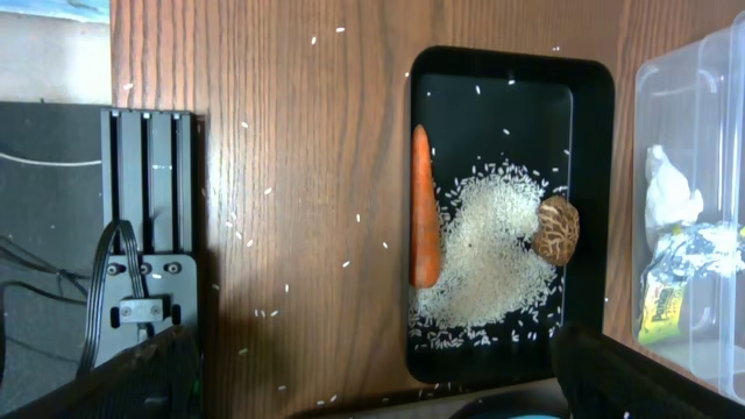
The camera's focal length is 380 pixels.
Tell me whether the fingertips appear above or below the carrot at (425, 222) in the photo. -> The fingertips appear below the carrot at (425, 222) in the photo.
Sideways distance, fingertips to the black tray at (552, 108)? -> Around 16.6 cm right.
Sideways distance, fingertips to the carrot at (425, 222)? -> Around 4.1 cm right.
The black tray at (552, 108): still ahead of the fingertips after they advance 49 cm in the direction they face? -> no
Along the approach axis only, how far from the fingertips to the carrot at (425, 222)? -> 20.4 cm.
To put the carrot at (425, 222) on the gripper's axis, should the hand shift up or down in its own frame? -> Move down.
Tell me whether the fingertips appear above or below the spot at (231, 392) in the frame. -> In the frame, the fingertips are above the spot at (231, 392).
